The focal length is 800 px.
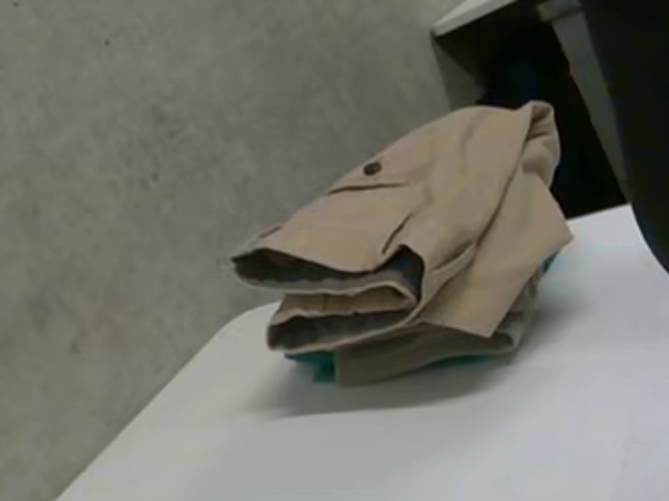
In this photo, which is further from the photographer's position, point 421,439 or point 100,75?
point 100,75

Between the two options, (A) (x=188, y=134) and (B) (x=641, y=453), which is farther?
(A) (x=188, y=134)

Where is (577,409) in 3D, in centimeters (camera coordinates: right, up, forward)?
(14.9, -9.7, 52.0)

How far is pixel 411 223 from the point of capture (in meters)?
0.564

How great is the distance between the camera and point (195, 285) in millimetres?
1000

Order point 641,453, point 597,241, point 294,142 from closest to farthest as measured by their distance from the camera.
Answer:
point 641,453, point 597,241, point 294,142

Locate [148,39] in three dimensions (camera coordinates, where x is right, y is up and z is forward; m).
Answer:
(-0.250, 0.285, 1.031)

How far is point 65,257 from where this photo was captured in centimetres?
84.4

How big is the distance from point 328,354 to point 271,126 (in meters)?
0.569

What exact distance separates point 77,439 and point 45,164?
0.297 m

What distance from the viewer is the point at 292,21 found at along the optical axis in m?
1.328

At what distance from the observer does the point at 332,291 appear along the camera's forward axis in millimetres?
590

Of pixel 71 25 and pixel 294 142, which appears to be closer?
pixel 71 25

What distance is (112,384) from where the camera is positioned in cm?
85.9

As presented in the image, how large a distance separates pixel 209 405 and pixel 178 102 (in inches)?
17.52

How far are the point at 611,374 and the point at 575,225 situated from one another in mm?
268

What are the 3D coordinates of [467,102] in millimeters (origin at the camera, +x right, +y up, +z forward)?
(305, 347, 1862)

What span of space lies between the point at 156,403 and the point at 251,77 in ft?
1.785

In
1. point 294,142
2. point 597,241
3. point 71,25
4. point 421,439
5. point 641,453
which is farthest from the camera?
point 294,142

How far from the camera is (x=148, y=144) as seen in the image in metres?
0.988

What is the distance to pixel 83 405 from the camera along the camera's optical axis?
2.705 ft

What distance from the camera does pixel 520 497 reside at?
46.9cm

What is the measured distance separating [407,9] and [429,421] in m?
1.307
